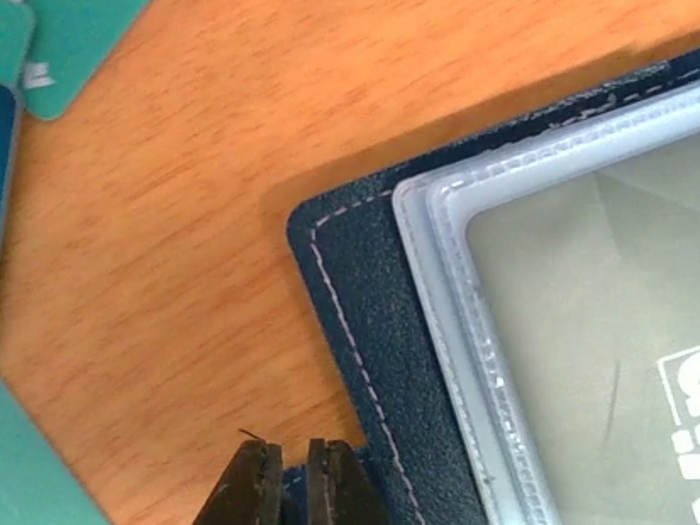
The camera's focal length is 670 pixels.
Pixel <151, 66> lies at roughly 98 mm from the camera.
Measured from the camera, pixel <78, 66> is 98 mm away.
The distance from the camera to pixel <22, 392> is 107 mm.
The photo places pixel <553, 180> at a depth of 92 mm.
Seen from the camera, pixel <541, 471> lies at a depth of 99 mm.
